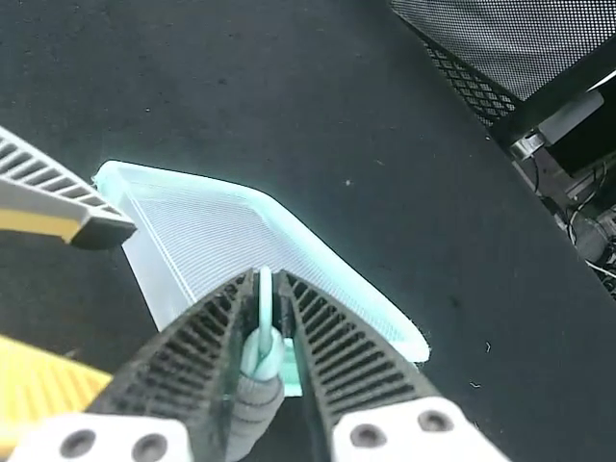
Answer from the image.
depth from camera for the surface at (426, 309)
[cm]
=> 35.4 cm
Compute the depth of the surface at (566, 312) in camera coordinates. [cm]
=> 39.7 cm
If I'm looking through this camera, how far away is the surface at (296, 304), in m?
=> 0.117 m
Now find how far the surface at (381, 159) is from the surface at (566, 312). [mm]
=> 219 mm
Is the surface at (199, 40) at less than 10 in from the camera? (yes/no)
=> no
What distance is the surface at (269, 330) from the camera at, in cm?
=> 12.3 cm
